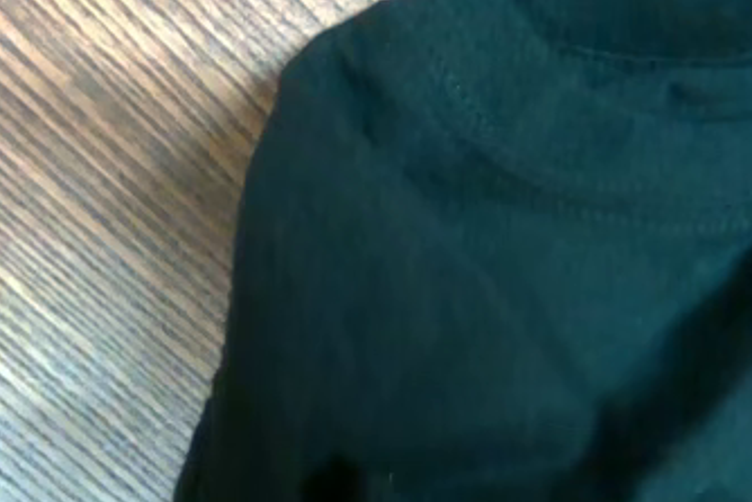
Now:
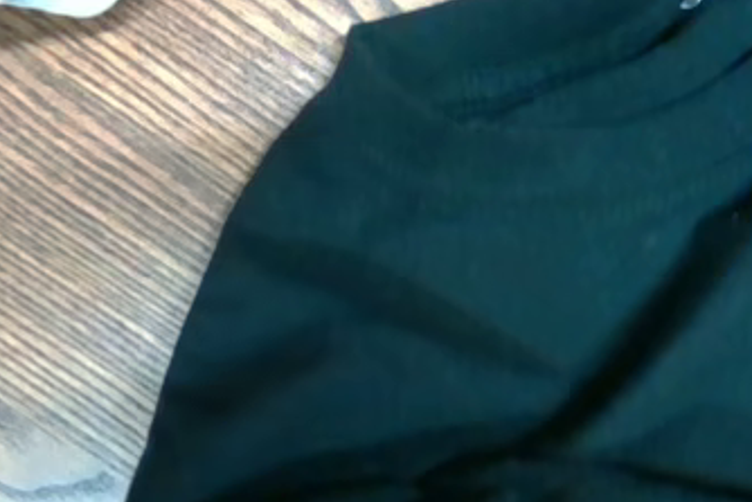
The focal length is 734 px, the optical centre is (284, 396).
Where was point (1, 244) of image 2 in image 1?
out of view
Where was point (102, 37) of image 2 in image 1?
out of view
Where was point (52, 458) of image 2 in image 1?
out of view
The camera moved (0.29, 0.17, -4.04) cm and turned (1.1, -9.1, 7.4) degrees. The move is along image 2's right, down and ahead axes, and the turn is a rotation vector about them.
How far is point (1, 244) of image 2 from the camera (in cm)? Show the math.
Match in image 1: out of view, so can't triangulate
Estimated depth ≈ 20.9 cm
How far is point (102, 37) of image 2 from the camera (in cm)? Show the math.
Match in image 1: out of view, so can't triangulate
Estimated depth ≈ 19.8 cm
